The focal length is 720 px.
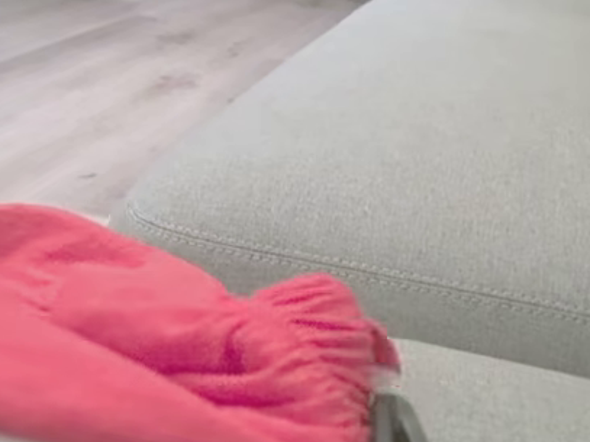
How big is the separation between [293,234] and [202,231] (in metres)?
0.062

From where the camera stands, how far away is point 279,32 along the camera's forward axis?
2741 millimetres

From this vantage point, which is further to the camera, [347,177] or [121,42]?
[121,42]

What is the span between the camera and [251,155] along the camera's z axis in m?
0.562

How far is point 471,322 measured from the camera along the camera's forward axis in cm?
44.3

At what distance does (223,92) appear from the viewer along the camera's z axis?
2.006 m

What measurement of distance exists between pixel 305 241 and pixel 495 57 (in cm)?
51.4

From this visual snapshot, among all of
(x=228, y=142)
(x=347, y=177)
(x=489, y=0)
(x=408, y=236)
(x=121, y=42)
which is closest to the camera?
(x=408, y=236)

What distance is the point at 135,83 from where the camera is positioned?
2.001m

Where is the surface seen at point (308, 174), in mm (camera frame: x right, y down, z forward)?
(10, -32, 531)

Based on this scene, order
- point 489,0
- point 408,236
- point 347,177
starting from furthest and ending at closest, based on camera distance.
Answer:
point 489,0, point 347,177, point 408,236

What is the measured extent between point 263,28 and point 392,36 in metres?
1.880

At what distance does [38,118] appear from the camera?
1705 mm

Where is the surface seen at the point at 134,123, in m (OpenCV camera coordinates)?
(-0.361, -0.211, 1.710)

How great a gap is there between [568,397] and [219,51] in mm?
2193

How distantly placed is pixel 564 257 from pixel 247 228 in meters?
0.211

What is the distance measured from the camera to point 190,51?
234.5 cm

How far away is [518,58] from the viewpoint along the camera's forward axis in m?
0.889

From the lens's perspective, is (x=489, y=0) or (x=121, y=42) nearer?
(x=489, y=0)

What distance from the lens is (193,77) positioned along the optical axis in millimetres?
2107

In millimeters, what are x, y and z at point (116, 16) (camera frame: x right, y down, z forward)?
(-613, -693, 2696)

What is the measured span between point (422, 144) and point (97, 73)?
5.311ft

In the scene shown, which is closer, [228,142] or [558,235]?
[558,235]
